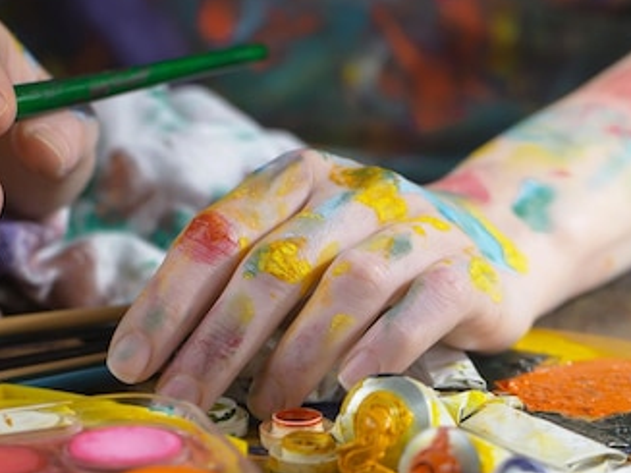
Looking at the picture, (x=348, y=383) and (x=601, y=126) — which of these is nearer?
(x=348, y=383)

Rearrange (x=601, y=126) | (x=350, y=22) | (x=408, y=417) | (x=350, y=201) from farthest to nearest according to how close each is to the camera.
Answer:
(x=350, y=22)
(x=601, y=126)
(x=350, y=201)
(x=408, y=417)

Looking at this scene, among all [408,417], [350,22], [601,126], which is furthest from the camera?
[350,22]

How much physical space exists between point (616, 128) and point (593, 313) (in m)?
0.12

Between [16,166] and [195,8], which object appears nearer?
[16,166]

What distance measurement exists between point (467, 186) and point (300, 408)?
0.25 m

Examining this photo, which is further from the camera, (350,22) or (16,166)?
(350,22)

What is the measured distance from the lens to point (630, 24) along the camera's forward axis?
1.24 metres

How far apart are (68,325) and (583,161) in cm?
34

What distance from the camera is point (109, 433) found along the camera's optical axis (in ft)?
1.89

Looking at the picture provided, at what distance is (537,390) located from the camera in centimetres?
72

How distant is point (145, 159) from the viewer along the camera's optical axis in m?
0.93

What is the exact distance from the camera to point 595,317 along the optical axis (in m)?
0.90

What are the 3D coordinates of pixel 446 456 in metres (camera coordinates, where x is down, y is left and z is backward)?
(0.08, -0.05, -0.56)

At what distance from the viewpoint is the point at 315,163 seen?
744 mm

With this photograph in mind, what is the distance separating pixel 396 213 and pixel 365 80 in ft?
1.76

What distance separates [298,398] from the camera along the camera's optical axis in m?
0.68

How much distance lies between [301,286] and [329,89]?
0.59m

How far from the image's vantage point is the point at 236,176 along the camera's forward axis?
94 centimetres

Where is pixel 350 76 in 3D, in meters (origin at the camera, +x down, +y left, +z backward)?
(-0.14, -0.03, -1.25)

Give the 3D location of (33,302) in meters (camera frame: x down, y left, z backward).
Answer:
(0.04, 0.16, -0.83)

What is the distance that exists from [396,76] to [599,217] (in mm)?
387

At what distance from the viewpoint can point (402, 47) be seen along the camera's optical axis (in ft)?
4.07
